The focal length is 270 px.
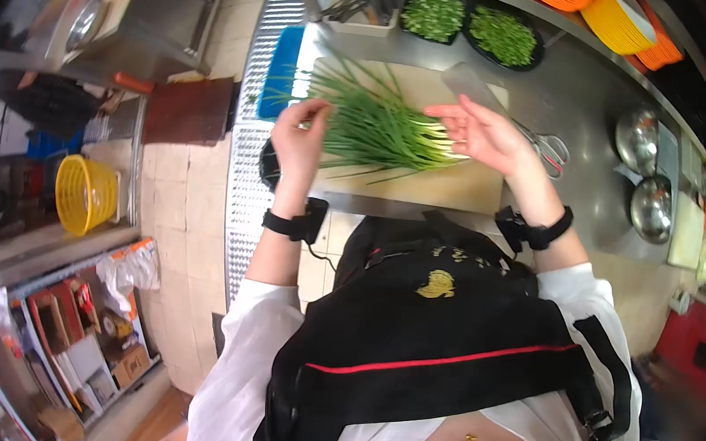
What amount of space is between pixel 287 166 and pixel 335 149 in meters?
0.208

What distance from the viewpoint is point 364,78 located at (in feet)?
1.600

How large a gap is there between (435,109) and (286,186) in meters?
0.219

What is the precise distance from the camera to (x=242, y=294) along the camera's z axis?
349 mm

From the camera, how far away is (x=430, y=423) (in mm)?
133

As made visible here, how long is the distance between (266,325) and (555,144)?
2.253ft

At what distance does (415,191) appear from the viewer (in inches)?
20.09

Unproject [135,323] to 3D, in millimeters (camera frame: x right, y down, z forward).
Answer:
(-1479, 681, 1286)

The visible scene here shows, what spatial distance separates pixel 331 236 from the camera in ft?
4.460

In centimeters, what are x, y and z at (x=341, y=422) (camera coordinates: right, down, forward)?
(-0.7, 13.0, 13.9)

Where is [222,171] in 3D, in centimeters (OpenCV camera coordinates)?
(-70.0, -26.8, 132.3)

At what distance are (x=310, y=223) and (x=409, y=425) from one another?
0.319 metres

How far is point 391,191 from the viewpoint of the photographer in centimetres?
52.7

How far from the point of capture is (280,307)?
0.326m

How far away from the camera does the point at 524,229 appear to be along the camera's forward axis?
0.316 m

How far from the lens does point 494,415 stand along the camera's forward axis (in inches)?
4.99

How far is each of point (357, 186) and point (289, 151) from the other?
23.9 centimetres
